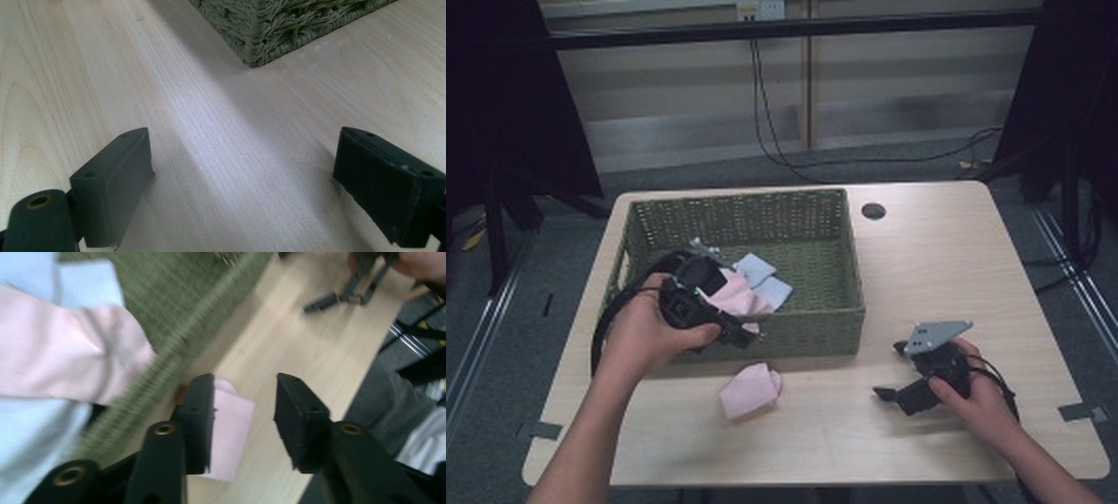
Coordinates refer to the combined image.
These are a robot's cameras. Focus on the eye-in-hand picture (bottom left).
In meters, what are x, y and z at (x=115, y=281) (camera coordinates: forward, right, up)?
(0.230, -0.110, 0.098)

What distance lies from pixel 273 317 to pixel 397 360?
1.28 metres

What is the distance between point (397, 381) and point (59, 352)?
0.49 meters

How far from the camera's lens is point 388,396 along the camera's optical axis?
38.0cm

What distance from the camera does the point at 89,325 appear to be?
0.19 m

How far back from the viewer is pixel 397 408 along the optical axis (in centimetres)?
37.7

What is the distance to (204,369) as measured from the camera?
250mm

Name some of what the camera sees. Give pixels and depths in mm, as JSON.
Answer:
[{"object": "folded pink cloth", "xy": [231, 430], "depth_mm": 245}]

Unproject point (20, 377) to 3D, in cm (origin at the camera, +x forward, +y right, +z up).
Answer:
(16.7, -15.0, 0.1)

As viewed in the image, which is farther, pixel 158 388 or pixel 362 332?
pixel 362 332

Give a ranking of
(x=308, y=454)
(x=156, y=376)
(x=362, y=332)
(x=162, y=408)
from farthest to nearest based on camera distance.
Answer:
(x=362, y=332)
(x=162, y=408)
(x=156, y=376)
(x=308, y=454)

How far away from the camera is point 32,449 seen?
16.3 cm

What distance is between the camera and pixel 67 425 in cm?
18.0

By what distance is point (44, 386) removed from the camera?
0.566 feet

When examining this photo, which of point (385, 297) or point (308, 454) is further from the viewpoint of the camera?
point (385, 297)

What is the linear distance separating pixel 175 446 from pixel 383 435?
0.42m

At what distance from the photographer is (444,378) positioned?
468mm

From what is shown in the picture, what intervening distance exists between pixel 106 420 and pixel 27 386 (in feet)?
0.35
